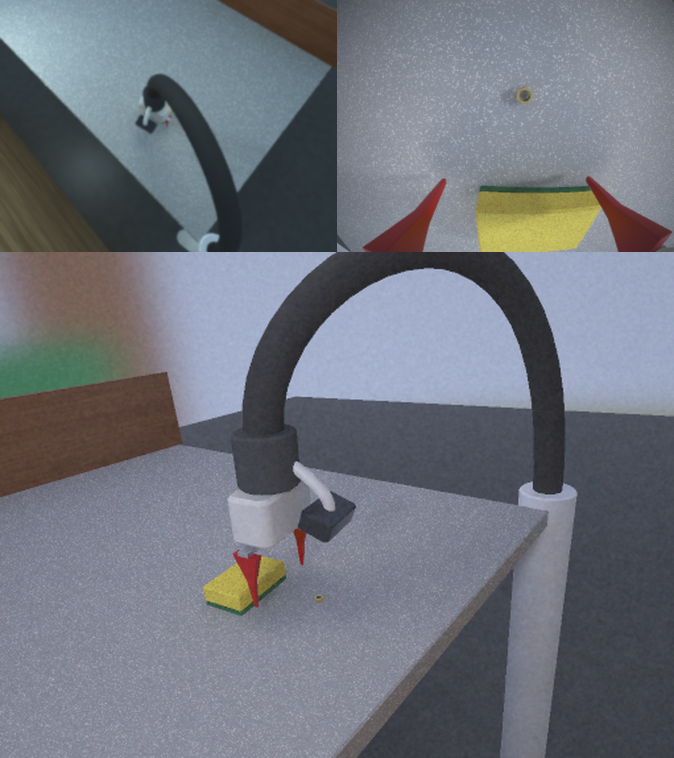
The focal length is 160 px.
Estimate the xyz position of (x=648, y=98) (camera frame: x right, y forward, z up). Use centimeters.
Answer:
(11.8, 9.7, 2.6)

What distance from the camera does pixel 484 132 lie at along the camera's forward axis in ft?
0.34

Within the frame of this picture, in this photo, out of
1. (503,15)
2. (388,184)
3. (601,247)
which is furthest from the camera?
(601,247)

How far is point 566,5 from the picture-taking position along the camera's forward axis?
7.9 centimetres

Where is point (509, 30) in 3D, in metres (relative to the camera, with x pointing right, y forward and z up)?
(0.003, 0.086, 0.058)

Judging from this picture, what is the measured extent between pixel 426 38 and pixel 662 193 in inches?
12.15

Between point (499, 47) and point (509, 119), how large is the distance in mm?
45

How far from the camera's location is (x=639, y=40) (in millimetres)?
83

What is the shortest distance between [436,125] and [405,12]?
0.09 m

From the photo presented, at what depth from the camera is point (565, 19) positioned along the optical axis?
0.08 metres

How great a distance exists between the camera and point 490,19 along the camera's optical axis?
83mm

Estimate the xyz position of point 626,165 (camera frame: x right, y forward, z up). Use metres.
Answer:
(0.110, 0.116, -0.034)

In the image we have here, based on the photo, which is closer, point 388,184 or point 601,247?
point 388,184

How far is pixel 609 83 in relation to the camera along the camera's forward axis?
95 millimetres

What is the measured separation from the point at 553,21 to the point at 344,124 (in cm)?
19.4

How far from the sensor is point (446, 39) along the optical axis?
8.6 centimetres

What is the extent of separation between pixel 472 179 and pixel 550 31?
0.12 meters

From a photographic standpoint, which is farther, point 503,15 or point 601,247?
point 601,247

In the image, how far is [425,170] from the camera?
4.50 inches

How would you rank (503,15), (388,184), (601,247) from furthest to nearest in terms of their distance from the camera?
(601,247) > (388,184) > (503,15)

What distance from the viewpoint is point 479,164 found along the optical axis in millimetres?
113

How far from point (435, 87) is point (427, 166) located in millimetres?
62
